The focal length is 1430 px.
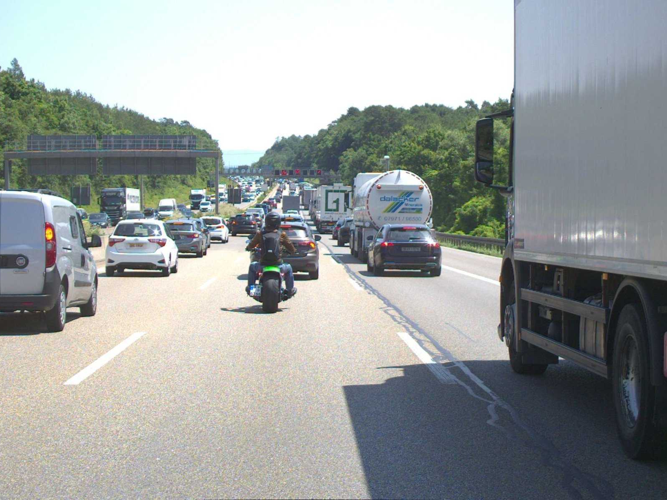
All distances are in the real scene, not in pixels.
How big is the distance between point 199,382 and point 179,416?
235cm

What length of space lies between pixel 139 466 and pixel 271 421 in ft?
6.71

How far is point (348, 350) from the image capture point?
54.5ft

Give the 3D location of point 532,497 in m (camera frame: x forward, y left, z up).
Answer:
(7.91, -1.10, -1.36)

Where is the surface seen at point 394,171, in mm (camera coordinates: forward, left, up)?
(50815, -2166, 2774)

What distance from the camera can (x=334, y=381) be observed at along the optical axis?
44.4ft

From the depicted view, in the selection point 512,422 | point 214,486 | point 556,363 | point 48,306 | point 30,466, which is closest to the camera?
point 214,486

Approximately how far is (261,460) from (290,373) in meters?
5.14

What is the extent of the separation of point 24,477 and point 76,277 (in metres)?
10.8

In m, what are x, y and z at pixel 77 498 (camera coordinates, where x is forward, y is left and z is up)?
(7.78, 1.40, -1.35)

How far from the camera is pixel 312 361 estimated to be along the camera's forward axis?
1528cm

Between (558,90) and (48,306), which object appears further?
(48,306)

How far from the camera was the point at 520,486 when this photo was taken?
823 cm

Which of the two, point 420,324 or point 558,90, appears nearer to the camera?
point 558,90

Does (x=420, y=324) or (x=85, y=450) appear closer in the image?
(x=85, y=450)

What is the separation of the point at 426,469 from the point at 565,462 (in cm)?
99

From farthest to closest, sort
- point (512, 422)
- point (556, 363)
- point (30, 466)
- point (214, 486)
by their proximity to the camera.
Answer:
point (556, 363) → point (512, 422) → point (30, 466) → point (214, 486)

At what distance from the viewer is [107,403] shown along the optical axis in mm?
11738

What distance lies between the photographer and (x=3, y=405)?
11.6 meters

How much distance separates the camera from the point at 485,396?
12495 millimetres

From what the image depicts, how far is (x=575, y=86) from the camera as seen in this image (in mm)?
10977

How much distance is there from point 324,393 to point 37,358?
3.98 meters

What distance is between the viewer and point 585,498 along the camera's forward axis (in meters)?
7.93
